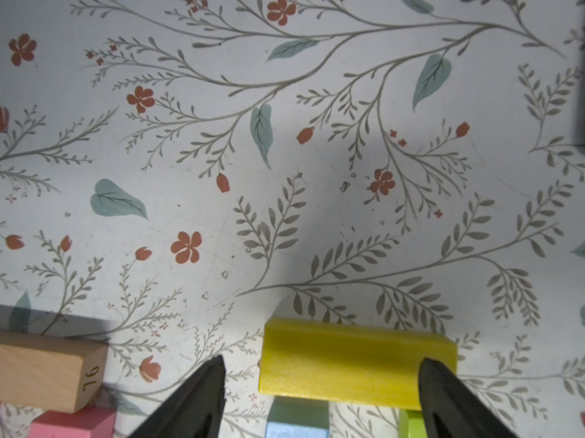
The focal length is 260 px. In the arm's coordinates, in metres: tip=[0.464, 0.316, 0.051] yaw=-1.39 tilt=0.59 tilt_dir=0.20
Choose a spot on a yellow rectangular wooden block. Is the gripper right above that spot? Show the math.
Yellow rectangular wooden block: at (357, 362)
Spot straight below the gripper: (327, 352)
Gap right in the image ≈ 0.013 m
Gap up in the image ≈ -0.004 m
Image right, in the arm's axes = (cos(yaw), sin(yaw)) = (cos(-1.39), sin(-1.39)) = (0.180, -0.984)
Image up, in the arm's axes = (-sin(yaw), cos(yaw)) = (0.984, 0.180)
Move = gap right × image right + gap up × image up = 0.013 × (0.180, -0.984) + (-0.004) × (0.984, 0.180) = (-0.002, -0.014) m
New position = tip + move = (0.464, 0.316) + (-0.002, -0.014) = (0.462, 0.302) m
Distance to move = √((-0.002)² + (-0.014)²) = 0.014 m
Lined up (within 0.02 m)? 0.014 < 0.02, so yes
